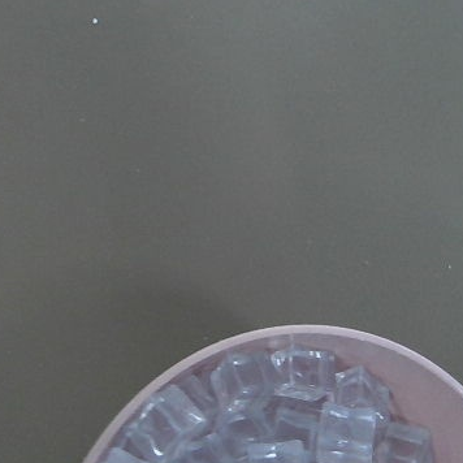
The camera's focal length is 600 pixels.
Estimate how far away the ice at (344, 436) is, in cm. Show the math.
Actual size ≈ 2.4 cm
Opposite edges: (319, 433), (372, 441)
Size in the image = √((372 − 319)² + (441 − 433)²) = 54 px
Depth = focal length × actual size ÷ size in the image = 600 × 2.4 ÷ 54 = 26.7 cm
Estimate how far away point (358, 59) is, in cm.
37.1
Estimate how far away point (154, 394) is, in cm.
23.9
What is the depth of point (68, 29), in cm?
34.5
